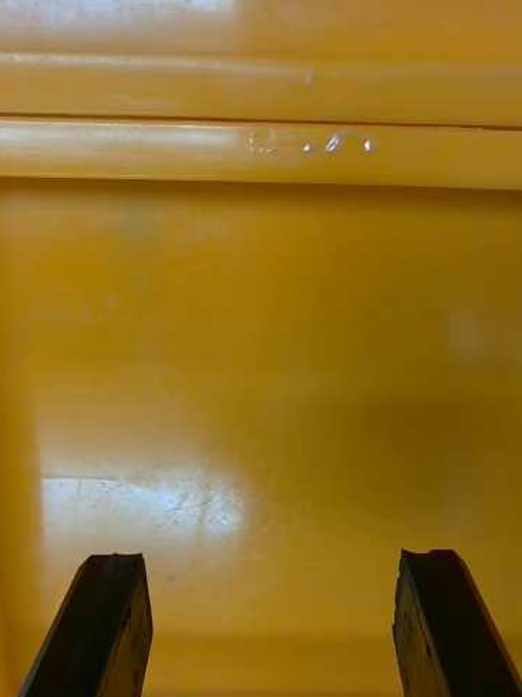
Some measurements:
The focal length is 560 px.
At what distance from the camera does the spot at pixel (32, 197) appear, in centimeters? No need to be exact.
21 centimeters
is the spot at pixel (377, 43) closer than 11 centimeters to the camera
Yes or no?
no
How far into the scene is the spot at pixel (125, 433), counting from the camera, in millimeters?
246 millimeters
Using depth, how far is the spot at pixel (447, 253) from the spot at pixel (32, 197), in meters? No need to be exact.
0.16 meters
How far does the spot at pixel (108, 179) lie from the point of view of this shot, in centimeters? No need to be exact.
16 centimeters
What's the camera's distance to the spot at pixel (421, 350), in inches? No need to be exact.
9 inches
